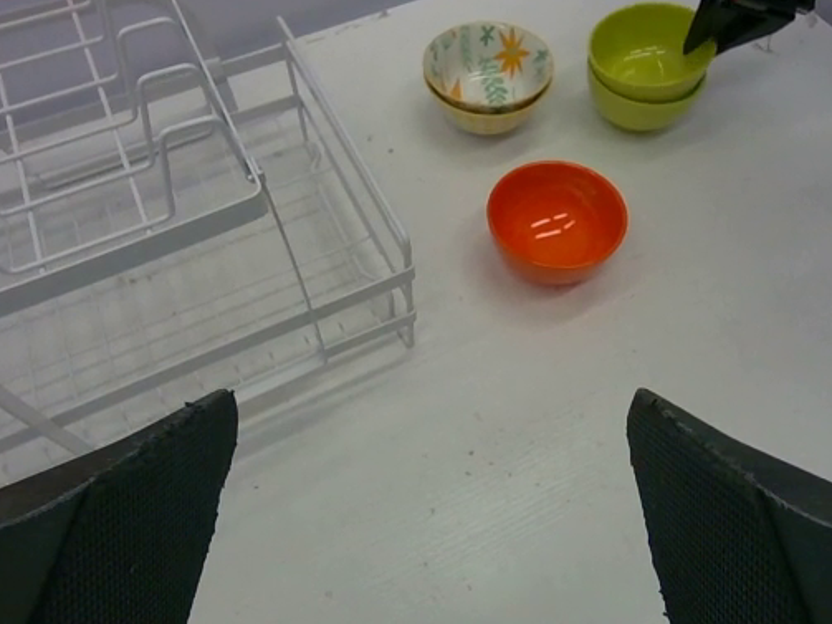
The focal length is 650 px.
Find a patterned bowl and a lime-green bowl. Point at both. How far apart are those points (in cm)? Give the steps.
Patterned bowl: pixel (488, 68), depth ≈ 63.8 cm
Lime-green bowl: pixel (639, 60), depth ≈ 63.4 cm
Gap in the image plane ≈ 14.9 cm
Depth gap = 63.8 - 63.4 = 0.4 cm
Distance = sqrt(gap in the image plane^2 + depth gap^2) = sqrt(14.9^2 + 0.4^2) = 14.9 cm
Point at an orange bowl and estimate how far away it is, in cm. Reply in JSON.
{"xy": [558, 219], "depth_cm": 54.8}
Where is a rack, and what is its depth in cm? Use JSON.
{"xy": [88, 267], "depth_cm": 26.2}
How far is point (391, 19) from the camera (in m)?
0.72
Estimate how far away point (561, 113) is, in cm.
64.9
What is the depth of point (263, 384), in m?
0.49
